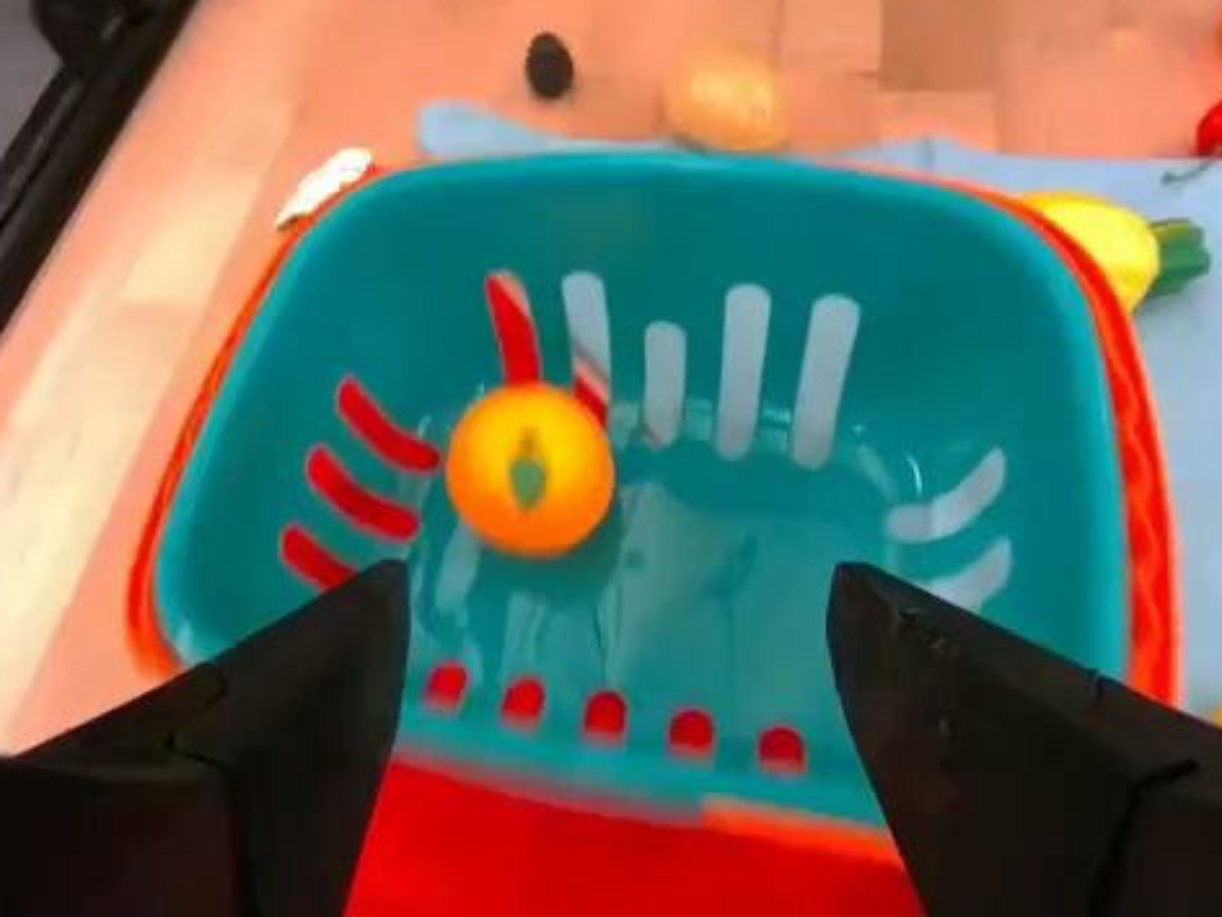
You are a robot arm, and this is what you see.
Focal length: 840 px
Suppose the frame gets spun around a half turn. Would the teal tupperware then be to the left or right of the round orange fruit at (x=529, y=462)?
left
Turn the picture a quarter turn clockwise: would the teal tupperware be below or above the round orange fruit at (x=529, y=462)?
below
